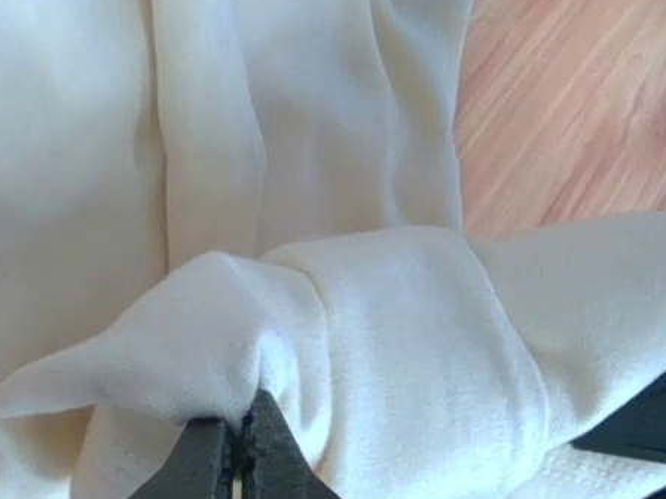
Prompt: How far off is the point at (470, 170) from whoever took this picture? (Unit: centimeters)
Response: Approx. 34.6cm

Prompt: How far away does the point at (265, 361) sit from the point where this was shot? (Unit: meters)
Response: Approx. 0.147m

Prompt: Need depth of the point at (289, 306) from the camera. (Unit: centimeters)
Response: Approx. 16.1cm

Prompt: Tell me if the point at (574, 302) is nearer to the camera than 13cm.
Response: Nope

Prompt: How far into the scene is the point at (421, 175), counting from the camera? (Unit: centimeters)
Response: Approx. 28.8cm

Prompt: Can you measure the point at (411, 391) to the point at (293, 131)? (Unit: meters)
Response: Approx. 0.093m

